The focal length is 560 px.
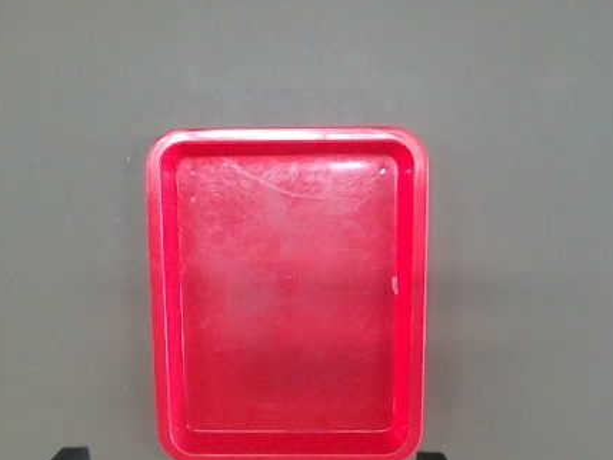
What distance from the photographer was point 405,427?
0.551 meters

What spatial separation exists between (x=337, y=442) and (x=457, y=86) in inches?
14.69

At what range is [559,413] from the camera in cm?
56.5

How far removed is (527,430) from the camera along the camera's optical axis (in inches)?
22.31

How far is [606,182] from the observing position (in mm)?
549

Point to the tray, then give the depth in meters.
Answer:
(285, 296), 0.557 meters

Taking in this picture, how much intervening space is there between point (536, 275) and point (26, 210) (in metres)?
0.518

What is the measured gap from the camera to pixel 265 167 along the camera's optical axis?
548mm

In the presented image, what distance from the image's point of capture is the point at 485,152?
0.548 metres

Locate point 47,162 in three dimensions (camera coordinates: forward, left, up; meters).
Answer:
(0.550, 0.259, 0.068)

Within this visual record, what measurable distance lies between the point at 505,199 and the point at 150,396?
413 mm

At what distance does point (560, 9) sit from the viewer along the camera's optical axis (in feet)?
1.766

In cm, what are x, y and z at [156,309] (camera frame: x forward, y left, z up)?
(53.1, 14.6, -7.7)

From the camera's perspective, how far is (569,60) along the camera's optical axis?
1.776 feet

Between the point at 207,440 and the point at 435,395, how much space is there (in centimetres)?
24.0
